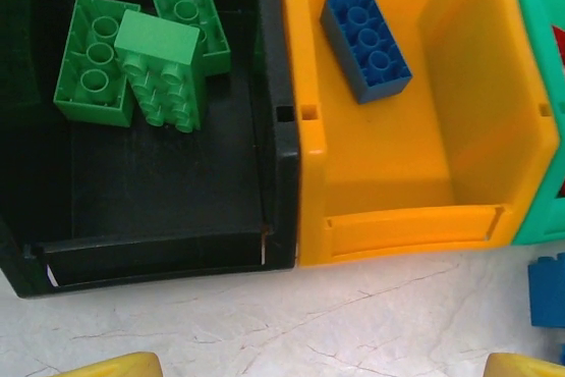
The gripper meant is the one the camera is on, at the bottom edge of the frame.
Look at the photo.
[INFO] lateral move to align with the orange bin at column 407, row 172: Right by 0.05 meters.
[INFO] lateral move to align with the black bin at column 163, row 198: Left by 0.09 meters.
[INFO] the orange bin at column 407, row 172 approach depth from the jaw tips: 0.17 meters.
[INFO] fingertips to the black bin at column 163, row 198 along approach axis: 0.13 meters.
